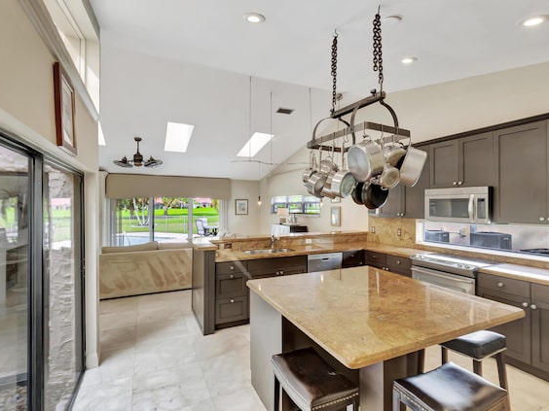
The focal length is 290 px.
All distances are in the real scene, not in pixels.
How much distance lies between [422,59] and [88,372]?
13.1 feet

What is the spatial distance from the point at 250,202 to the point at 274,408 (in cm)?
760

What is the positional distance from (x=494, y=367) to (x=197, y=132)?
558 centimetres

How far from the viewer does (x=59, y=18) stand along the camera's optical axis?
206cm

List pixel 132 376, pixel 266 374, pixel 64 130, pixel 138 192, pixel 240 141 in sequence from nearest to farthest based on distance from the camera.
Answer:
pixel 64 130 < pixel 266 374 < pixel 132 376 < pixel 240 141 < pixel 138 192

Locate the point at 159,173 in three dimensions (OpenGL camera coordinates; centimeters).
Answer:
(-310, 86, -788)

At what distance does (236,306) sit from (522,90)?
13.0 ft

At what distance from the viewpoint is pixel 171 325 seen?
3.68 meters

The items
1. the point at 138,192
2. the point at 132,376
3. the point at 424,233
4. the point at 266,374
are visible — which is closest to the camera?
the point at 266,374

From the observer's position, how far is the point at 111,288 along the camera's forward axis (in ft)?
14.9

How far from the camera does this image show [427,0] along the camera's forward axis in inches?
65.8

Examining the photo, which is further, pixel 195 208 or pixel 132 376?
pixel 195 208

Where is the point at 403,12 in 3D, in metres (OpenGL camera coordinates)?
(0.78, 1.18, -1.79)

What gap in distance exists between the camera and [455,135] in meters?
3.48

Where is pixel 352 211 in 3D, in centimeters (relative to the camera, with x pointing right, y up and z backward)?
(146, -11, -549)

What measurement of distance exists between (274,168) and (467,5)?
6.82m

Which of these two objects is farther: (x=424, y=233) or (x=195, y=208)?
(x=195, y=208)

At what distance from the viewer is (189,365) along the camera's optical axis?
279 cm

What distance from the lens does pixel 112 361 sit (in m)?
2.83

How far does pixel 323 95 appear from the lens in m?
4.96

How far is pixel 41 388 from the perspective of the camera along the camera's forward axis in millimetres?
1661

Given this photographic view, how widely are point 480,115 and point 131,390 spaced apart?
4.57 metres

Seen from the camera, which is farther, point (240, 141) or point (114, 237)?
point (114, 237)
